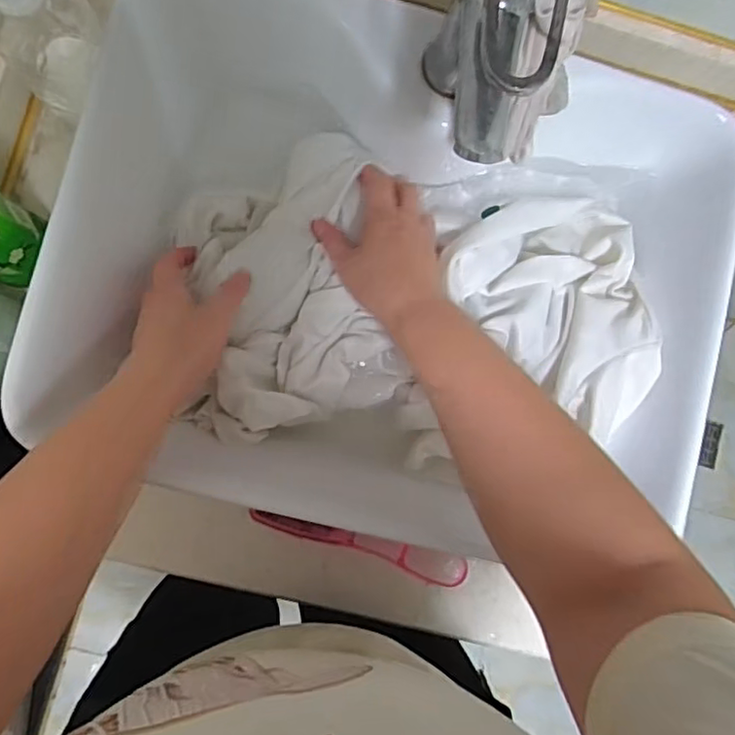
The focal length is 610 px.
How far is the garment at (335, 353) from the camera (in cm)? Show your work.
Edge pixels: (193, 275), (659, 335)
Physical span ≈ 37.7 cm
Span in the image = √((659 − 193)² + (335 − 275)²) = 470 px
Distance from the camera = focal length × physical span / span in the image = 610 × 37.7 / 470 = 48.9 cm
